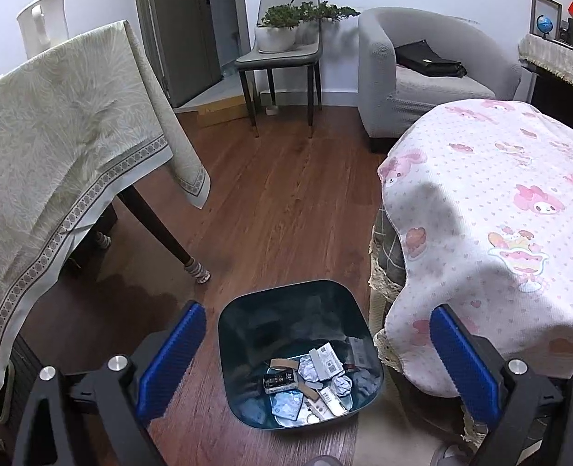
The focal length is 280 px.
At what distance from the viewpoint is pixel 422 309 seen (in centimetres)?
21.3

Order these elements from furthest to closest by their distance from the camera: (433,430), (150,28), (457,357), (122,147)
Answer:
1. (150,28)
2. (433,430)
3. (122,147)
4. (457,357)

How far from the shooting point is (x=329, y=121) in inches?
59.35

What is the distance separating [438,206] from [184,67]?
8.344ft

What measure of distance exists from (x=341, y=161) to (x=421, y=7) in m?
1.075

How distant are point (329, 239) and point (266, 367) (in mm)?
445

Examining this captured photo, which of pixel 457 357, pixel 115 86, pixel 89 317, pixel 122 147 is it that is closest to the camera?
pixel 457 357

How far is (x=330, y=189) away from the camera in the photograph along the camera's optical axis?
106.6cm

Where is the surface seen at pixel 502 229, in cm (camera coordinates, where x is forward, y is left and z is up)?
(17.6, -16.9, 0.2)

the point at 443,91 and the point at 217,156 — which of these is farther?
the point at 217,156

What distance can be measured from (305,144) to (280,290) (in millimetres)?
1033

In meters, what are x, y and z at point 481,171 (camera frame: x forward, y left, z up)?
(0.231, -0.194, 0.061)

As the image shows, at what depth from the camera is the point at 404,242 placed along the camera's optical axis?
0.274 metres

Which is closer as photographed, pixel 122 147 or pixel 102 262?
pixel 122 147

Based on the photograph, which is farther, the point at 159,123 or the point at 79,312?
the point at 79,312

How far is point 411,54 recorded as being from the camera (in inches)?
42.92

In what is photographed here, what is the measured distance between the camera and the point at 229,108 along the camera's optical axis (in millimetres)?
1637

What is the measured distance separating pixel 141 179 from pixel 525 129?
5.038 feet

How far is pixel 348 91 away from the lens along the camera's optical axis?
159.3 cm

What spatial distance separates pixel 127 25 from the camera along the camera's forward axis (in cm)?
33.2

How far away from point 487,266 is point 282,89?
181.8 centimetres

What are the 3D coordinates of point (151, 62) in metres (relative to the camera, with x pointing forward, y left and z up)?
(1.718, 1.084, 1.293)

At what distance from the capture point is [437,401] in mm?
486
